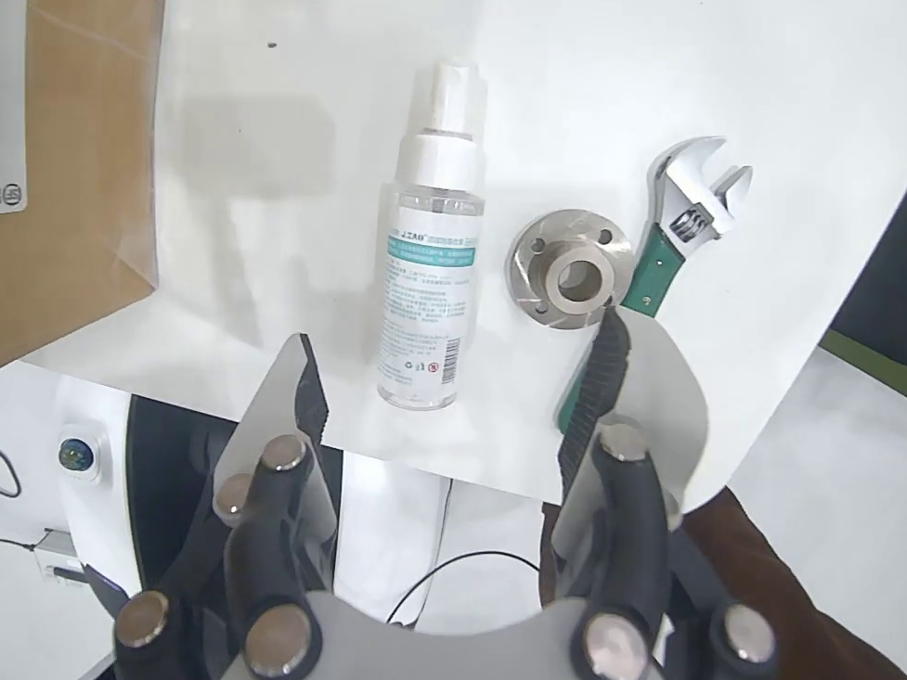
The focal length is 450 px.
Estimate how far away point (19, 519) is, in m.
1.096
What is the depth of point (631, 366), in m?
0.093
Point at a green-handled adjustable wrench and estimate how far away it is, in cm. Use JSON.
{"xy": [690, 212], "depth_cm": 19.3}
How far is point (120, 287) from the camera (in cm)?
19.9
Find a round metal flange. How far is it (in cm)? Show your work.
Pixel: (570, 263)
Opposite edges: (547, 325), (593, 213)
Size in the image = √((593 - 547)² + (325 - 213)²) = 121 px
Real size ≈ 5.6 cm
Depth = focal length · real size / size in the image = 450 · 5.6 / 121 = 20.8 cm
